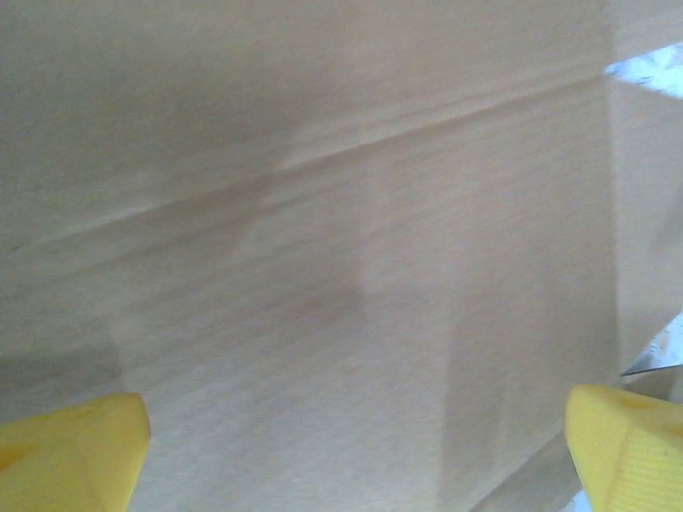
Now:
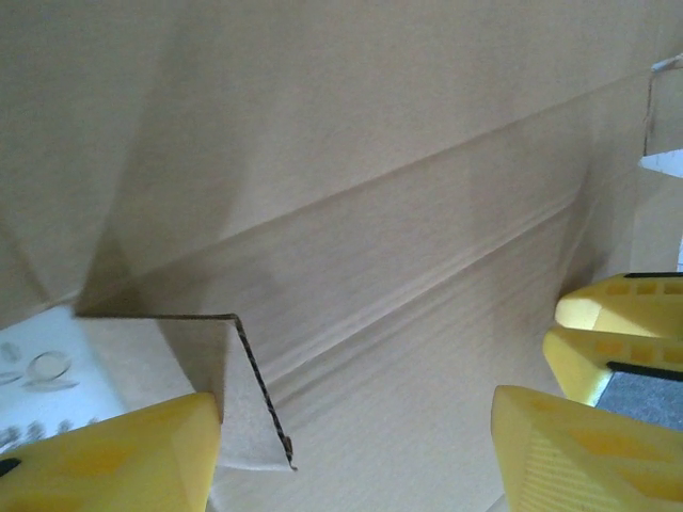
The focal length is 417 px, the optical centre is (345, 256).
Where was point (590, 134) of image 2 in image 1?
[613, 249]
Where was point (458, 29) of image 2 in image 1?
[504, 119]
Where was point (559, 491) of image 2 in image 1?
on the gripper
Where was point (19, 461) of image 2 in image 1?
on the gripper
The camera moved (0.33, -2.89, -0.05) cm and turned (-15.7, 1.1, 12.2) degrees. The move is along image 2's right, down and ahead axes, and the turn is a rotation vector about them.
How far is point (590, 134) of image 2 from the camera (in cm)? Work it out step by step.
Match in image 1: (613, 249)
Lens distortion: small
Without the rotation = (613, 249) rotated by (15.7, -1.1, -12.2) degrees = (598, 73)
Parallax in y = 73 - 134 = -61 px
Pixels from centre = 73 - 256 = -183 px
Depth = (focal length · move down - pixels from centre · move ahead) / parallax = (417 · (-2.89) - (-183) · (-0.05)) / (-61) = (-1205.13 - 9.15) / (-61) = -1214.28 / (-61) = 19.9 cm
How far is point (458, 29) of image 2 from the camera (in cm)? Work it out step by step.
Match in image 1: (504, 119)
Lens distortion: small
Without the rotation = (504, 119) rotated by (15.7, -1.1, -12.2) degrees = (468, -58)
Parallax in y = -58 - 29 = -87 px
Pixels from centre = -58 - 256 = -314 px
Depth = (focal length · move down - pixels from centre · move ahead) / parallax = (417 · (-2.89) - (-314) · (-0.05)) / (-87) = (-1205.13 - 15.7) / (-87) = -1220.83 / (-87) = 14.0 cm
